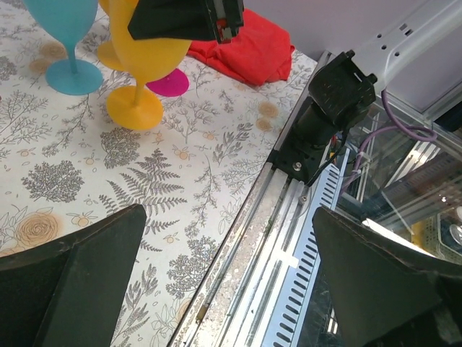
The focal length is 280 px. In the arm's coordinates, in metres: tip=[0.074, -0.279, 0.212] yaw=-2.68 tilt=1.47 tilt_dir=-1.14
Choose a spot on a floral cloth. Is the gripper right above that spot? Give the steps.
Floral cloth: pixel (74, 168)
Spot straight below the gripper: (171, 291)
Offset right in the image ≈ -0.135 m
Offset up in the image ≈ 0.135 m
Image right, in the arm's axes = (cos(yaw), sin(yaw)) = (cos(-2.68), sin(-2.68)) = (-0.895, -0.445)
Image up, in the arm's axes = (-sin(yaw), cos(yaw)) = (0.445, -0.895)
Move = offset right · image right + offset up · image up = -0.135 · (-0.895, -0.445) + 0.135 · (0.445, -0.895) = (0.181, -0.061) m
Target = tip + move = (0.074, -0.279) + (0.181, -0.061) = (0.255, -0.340) m
Length of the move = √(0.181² + (-0.061)²) = 0.191 m
Lined up (within 0.02 m)? 0.191 ≥ 0.02, so no
